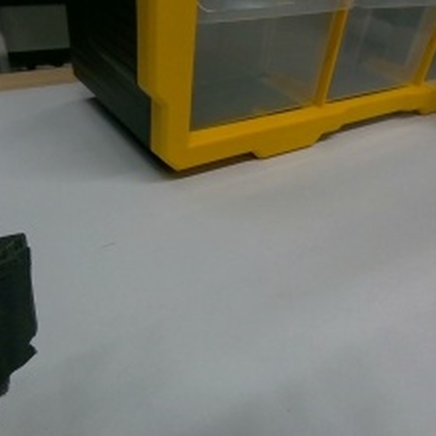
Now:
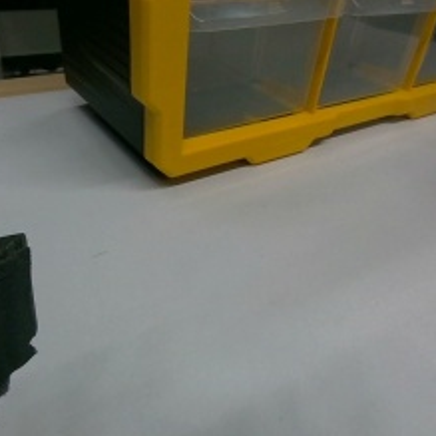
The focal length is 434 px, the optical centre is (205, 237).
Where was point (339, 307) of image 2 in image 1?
[345, 302]
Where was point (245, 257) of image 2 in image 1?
[251, 251]
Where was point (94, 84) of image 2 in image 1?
[102, 76]
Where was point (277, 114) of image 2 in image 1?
[285, 108]
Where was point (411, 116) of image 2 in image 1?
[421, 112]
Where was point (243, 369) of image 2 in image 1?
[248, 362]
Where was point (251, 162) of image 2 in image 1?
[258, 156]
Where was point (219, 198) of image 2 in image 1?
[226, 191]
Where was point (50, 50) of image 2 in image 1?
[58, 46]
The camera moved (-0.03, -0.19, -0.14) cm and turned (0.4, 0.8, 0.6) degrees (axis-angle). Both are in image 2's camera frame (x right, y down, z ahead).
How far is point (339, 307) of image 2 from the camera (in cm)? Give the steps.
In image 1: (345, 302)
Lens distortion: small
With the camera's turn undone = (345, 302) rotated by (-0.4, -0.8, -0.6) degrees = (339, 303)
Parallax in y = 303 − 307 = -4 px, too small to triangulate
Depth by eye ≈ 20.6 cm
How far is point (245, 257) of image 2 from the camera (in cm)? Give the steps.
In image 1: (251, 251)
Lens distortion: small
With the camera's turn undone = (251, 251) rotated by (-0.4, -0.8, -0.6) degrees = (245, 254)
Parallax in y = 254 − 257 = -3 px, too small to triangulate
Depth by eye ≈ 22.8 cm
